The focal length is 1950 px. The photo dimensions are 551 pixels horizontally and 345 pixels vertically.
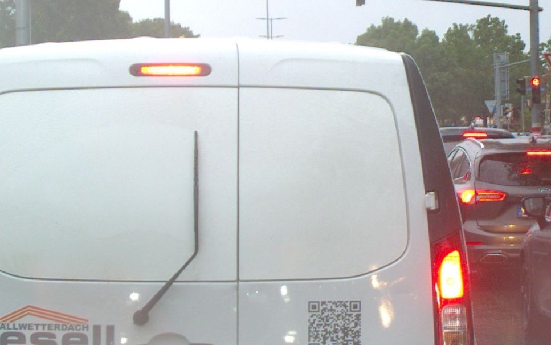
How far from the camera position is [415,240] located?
18.2 feet

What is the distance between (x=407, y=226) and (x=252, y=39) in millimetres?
684

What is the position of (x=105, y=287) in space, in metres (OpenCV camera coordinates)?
(-0.48, 0.32, 5.50)

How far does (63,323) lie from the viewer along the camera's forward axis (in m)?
5.50

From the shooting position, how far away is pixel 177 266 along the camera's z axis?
5.47 meters

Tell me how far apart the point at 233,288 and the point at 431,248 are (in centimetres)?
57

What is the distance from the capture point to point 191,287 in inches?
217

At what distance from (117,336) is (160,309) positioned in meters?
0.15

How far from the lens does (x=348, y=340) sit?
18.0 feet

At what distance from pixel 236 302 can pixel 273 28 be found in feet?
2.56

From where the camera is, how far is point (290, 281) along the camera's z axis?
549 centimetres

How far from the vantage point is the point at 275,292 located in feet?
18.1

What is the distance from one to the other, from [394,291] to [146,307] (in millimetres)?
698

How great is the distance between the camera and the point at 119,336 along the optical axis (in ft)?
18.1

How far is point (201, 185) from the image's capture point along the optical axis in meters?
5.50

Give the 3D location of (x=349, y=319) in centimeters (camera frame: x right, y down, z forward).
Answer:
(21, 41, 550)

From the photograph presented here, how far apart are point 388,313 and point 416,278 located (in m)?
0.13

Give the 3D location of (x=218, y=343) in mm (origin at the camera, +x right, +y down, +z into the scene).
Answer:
(-161, 476, 5499)
